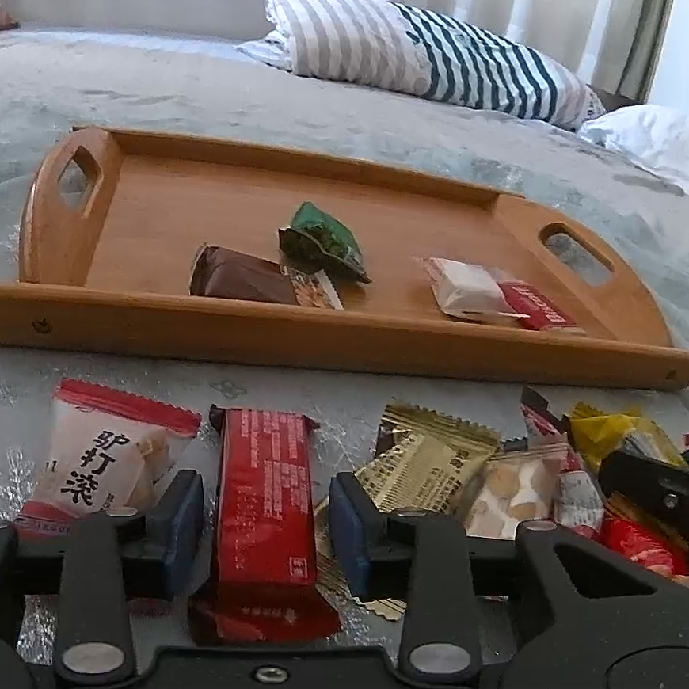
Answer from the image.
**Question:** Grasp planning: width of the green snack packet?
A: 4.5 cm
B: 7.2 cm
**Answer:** A

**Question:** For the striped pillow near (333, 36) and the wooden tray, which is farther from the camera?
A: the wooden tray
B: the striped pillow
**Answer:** B

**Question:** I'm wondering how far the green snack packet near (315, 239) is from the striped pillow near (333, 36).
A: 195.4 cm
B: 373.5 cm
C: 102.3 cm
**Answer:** C

